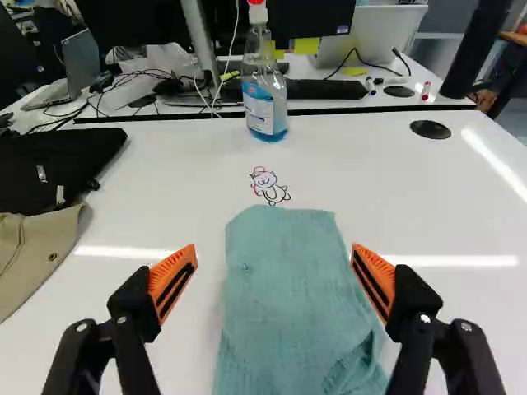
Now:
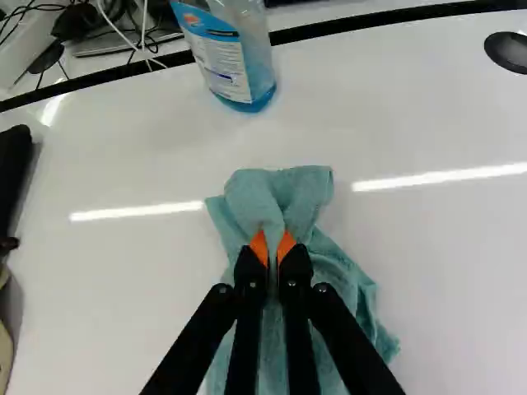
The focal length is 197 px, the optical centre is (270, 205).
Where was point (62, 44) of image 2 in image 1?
[156, 97]
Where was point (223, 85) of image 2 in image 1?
[258, 123]
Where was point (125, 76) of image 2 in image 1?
[194, 118]
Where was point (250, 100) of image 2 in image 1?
[271, 133]
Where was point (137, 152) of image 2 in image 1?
[196, 153]
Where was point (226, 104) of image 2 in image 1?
[255, 136]
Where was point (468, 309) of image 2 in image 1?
[393, 244]
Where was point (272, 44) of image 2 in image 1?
[288, 114]
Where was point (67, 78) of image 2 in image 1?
[157, 113]
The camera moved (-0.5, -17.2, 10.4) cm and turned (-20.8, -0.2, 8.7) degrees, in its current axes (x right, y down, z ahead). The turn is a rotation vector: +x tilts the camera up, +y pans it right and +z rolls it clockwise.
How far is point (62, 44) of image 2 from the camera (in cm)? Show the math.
In image 1: (156, 97)
Lens distortion: too large to triangulate
Estimated depth ≈ 39.9 cm
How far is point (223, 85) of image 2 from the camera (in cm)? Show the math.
In image 1: (258, 123)
Lens distortion: small
Without the rotation = (258, 123) rotated by (20.8, 0.2, -8.7) degrees = (234, 23)
Disparity in y = 23 - 85 = -62 px
Pixels from centre = 23 - 205 = -182 px
Depth = (focal length · move down - pixels from centre · move ahead) / disparity = (197 · (-17.2) - (-182) · 10.4) / (-62) = (-3388.4 - (-1892.8)) / (-62) = -1495.6 / (-62) = 24.1 cm
